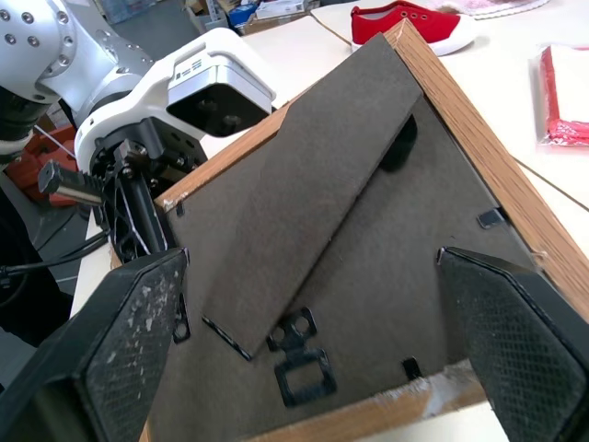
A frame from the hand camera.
[request] The spot at pixel (405,237) and the spot at pixel (59,56): which of them is farther from the lens?
[reply] spot at pixel (59,56)
[request] Given the spot at pixel (112,297) and the spot at pixel (375,168), return the one farther from the camera.
[reply] spot at pixel (375,168)
[request] How far away from the viewer does the spot at pixel (396,101) sit in metres? Leave out the unit.
[reply] 0.113
[request] closer to camera: the spot at pixel (373,208) or the spot at pixel (127,236)?
[reply] spot at pixel (373,208)
